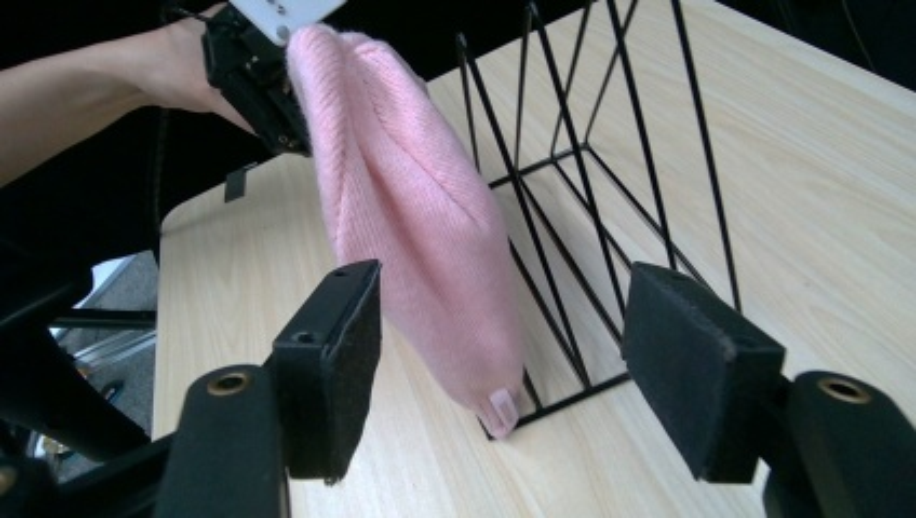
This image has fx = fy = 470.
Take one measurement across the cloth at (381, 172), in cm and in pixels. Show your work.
True span ≈ 19.5 cm
Edge pixels: (296, 32), (517, 395)
Span in the image = √((517 - 296)² + (395 - 32)²) = 425 px
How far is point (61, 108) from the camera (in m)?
0.355
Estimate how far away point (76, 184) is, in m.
1.056
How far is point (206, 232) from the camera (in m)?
0.452
